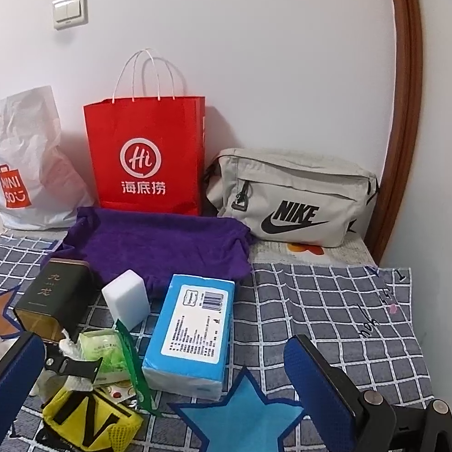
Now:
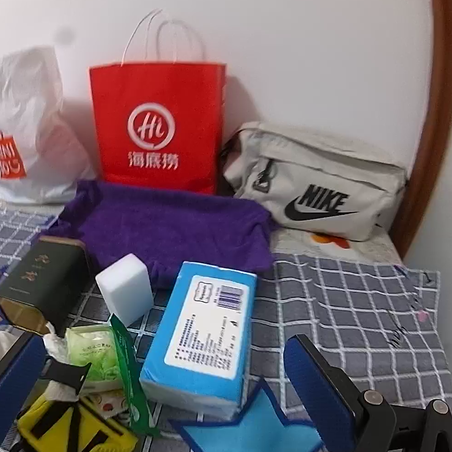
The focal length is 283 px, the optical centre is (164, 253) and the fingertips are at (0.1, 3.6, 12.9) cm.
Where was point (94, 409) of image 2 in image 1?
[106, 397]
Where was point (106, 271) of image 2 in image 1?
[110, 285]
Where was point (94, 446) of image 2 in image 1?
[108, 425]
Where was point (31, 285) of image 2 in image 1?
[47, 299]
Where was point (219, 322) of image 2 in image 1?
[204, 320]
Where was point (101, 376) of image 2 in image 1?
[110, 369]
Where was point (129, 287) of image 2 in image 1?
[129, 297]
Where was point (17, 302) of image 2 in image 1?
[36, 313]
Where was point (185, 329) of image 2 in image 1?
[177, 327]
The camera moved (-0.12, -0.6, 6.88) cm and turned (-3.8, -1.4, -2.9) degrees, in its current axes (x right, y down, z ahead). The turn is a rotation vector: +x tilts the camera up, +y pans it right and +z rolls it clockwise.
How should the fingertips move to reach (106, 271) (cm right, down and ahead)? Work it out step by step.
In image 1: (110, 285)
Lens distortion: too large to triangulate
Estimated depth ~ 28.8 cm
Right of the camera = (x - centre x) * depth / focal length = (106 - 164) * 28.8 / 283 = -5.9 cm
Down from the camera = (y - centre y) * depth / focal length = (271 - 253) * 28.8 / 283 = 1.8 cm
From the fingertips = (right, down, depth) - fingertips = (-5.9, 1.8, 28.8) - (0.1, 3.6, 12.9) = (-6.0, -1.8, 15.9) cm
If I closed now, would that point be between the fingertips? no
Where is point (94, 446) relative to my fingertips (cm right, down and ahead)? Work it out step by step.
In image 1: (108, 425)
Lens distortion: too large to triangulate
Estimated depth ~ 20.7 cm
Right of the camera ~ -6.3 cm
Down from the camera ~ 17.4 cm
From the fingertips = (right, down, depth) - fingertips = (-6.3, 17.4, 20.7) - (0.1, 3.6, 12.9) = (-6.4, 13.8, 7.8) cm
If I closed now, would that point be between the fingertips? no
